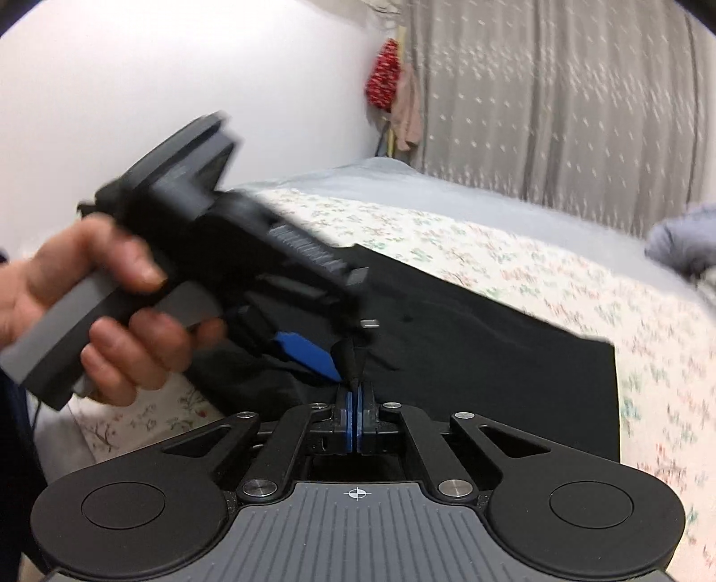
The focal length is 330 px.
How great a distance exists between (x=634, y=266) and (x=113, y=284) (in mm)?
956

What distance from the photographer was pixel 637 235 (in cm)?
168.6

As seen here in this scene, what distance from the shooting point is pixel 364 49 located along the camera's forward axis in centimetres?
190.6

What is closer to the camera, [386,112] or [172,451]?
[172,451]

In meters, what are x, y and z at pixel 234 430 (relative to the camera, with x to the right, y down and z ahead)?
(-0.033, 0.032, 0.079)

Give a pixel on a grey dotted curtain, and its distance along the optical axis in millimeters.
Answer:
(559, 90), 1601 millimeters

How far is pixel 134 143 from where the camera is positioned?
1029mm

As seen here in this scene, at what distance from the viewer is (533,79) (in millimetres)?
1672

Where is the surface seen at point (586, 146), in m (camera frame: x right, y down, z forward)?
(1.517, -1.094, 1.685)

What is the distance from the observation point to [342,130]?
212.0cm

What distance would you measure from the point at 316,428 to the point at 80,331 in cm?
12.2

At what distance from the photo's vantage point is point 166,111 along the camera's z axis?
108.2 cm

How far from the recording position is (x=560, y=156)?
1.818 m

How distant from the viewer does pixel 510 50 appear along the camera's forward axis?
1.656 m

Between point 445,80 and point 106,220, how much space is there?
262.8 centimetres

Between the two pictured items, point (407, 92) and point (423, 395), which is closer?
point (423, 395)

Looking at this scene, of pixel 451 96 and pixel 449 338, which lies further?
pixel 451 96

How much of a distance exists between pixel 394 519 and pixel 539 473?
0.107ft
